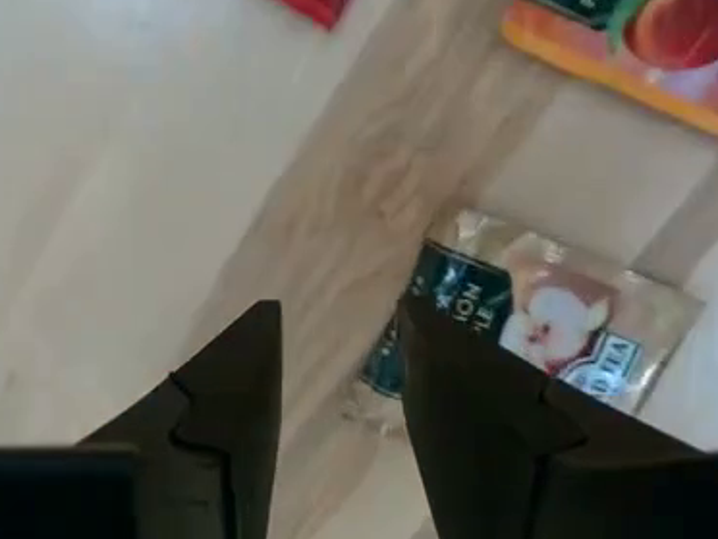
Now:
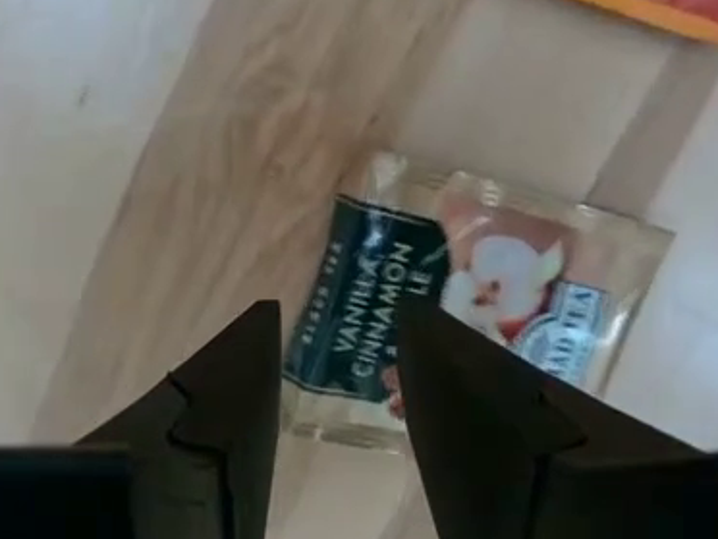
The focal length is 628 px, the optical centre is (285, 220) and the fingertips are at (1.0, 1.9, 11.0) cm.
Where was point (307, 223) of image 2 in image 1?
[398, 259]
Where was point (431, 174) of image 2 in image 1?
[505, 232]
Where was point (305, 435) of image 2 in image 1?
[373, 430]
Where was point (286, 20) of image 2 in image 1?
[402, 96]
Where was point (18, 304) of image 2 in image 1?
[155, 301]
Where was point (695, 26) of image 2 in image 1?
out of view
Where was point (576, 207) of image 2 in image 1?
[623, 272]
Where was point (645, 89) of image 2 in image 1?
[695, 182]
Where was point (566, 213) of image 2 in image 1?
[614, 276]
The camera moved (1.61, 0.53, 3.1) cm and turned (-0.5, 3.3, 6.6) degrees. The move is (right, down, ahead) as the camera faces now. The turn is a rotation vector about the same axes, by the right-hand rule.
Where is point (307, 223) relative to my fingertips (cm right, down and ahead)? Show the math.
In image 1: (398, 259)
Lens distortion: small
Corrected for the turn = (398, 259) rotated by (0.5, -3.3, -6.6) degrees = (364, 242)
Disparity in x = 364 - 307 = 57 px
Pixels from centre = 364 - 285 = 79 px
Depth = (focal length * move right - pixels from centre * move ahead) / disparity = (628 * 1.61 - 79 * 3.1) / 57 = (1011.08 - 244.9) / 57 = 766.18 / 57 = 13.4 cm
Right of the camera = (x - centre x) * depth / focal length = (307 - 285) * 13.4 / 628 = 0.5 cm
Down from the camera = (y - centre y) * depth / focal length = (223 - 220) * 13.4 / 628 = 0.1 cm
Offset = (right, down, depth) - fingertips = (0.5, 0.1, 13.4) - (1.0, 1.9, 11.0) = (-0.5, -1.8, 2.4) cm
Between the fingers? no
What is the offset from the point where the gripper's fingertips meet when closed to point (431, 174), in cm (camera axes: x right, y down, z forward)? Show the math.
In image 1: (505, 232)
Lens distortion: small
Corrected for the turn = (505, 232) rotated by (0.5, -3.3, -6.6) degrees = (465, 204)
Disparity in x = 465 - 431 = 34 px
Pixels from centre = 465 - 285 = 180 px
Depth = (focal length * move right - pixels from centre * move ahead) / disparity = (628 * 1.61 - 180 * 3.1) / 34 = (1011.08 - 558) / 34 = 453.08 / 34 = 13.3 cm
Right of the camera = (x - centre x) * depth / focal length = (431 - 285) * 13.3 / 628 = 3.1 cm
Down from the camera = (y - centre y) * depth / focal length = (174 - 220) * 13.3 / 628 = -1.0 cm
Offset = (right, down, depth) - fingertips = (3.1, -1.0, 13.3) - (1.0, 1.9, 11.0) = (2.1, -2.9, 2.3) cm
Between the fingers? no
